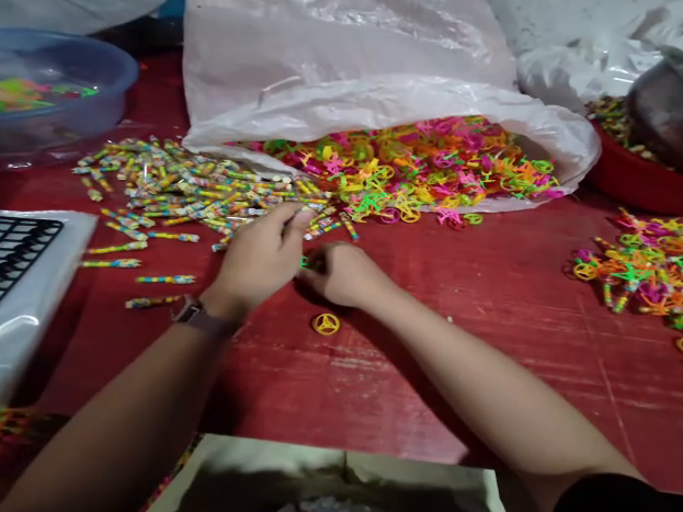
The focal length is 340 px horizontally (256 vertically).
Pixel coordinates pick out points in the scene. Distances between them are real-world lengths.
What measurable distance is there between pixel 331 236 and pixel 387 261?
0.302 ft

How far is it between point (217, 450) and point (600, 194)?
0.82 metres

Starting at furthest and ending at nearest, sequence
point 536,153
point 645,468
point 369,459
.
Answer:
1. point 536,153
2. point 369,459
3. point 645,468

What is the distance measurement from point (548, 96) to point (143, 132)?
897 millimetres

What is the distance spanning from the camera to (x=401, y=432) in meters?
0.36

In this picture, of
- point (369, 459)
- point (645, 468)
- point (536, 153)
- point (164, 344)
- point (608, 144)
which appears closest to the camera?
point (164, 344)

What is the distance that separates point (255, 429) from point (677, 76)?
0.75 meters

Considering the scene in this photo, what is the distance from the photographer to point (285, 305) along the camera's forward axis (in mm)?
429

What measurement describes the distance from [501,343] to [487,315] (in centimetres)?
4.5

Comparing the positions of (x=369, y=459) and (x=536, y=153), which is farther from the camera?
(x=536, y=153)

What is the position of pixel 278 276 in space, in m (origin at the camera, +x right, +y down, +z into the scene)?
(-0.056, 0.023, 0.320)

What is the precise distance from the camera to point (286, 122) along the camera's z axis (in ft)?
1.35

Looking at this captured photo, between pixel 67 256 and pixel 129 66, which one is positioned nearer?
pixel 67 256

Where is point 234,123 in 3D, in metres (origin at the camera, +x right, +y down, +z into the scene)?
(-0.134, -0.220, 0.415)

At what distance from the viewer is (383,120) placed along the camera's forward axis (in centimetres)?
37.6

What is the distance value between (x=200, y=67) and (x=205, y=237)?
37.6 centimetres

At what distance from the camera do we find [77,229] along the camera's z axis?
44.1 centimetres

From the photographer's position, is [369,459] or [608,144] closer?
[369,459]

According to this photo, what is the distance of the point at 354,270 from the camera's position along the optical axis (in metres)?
0.36

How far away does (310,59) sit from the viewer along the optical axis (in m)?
0.40

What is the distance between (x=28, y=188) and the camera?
494 mm

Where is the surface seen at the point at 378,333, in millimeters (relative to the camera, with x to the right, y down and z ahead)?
(44, 117, 415)

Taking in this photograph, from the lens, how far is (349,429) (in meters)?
0.36
